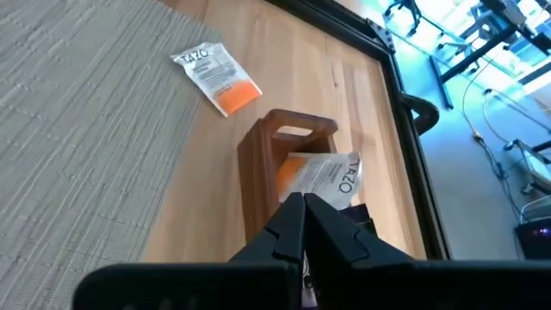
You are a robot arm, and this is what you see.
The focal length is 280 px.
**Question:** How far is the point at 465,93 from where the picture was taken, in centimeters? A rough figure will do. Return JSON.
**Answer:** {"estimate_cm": 310}

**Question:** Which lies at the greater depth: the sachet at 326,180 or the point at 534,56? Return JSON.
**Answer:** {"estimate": "point at 534,56"}

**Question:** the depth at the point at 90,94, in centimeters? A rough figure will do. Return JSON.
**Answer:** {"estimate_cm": 22}

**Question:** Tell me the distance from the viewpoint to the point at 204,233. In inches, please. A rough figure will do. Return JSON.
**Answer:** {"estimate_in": 9}

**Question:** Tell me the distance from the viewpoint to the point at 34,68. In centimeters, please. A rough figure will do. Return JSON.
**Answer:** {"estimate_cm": 21}

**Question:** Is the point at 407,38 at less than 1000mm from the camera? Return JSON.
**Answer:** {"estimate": false}

